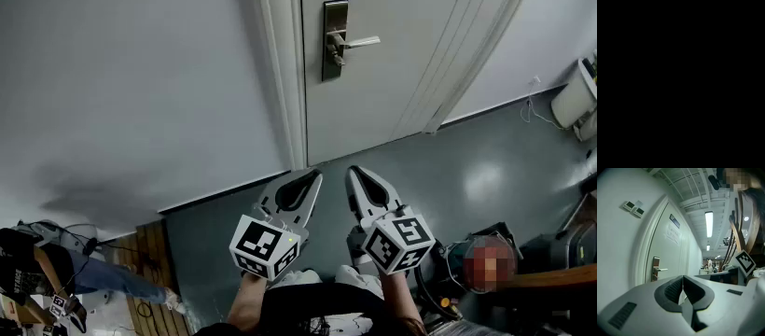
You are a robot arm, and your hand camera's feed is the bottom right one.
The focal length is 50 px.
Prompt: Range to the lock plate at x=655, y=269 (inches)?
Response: 18 inches.

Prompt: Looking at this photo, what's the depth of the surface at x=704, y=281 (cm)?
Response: Estimated at 7 centimeters.

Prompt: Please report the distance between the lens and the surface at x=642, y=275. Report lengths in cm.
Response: Somewhere near 34 centimeters.

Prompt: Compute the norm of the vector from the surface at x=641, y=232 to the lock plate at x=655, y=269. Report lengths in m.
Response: Just about 0.36 meters.

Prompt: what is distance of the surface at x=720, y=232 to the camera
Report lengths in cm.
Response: Roughly 174 centimeters.

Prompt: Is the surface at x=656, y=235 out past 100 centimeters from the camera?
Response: no

